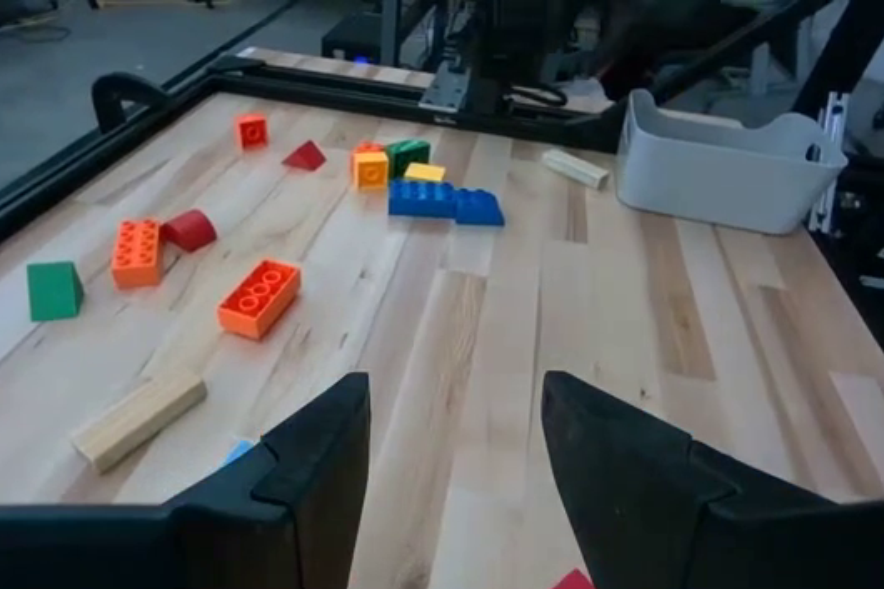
Q: What distance is the red block near [187, 231] from the robot's fingertips? Report lengths in millimeters. Return JSON.
A: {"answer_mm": 404}
Q: What distance is the orange block near [257, 302] from the robot's fingertips? Report lengths in millimeters. Return JSON.
A: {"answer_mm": 298}
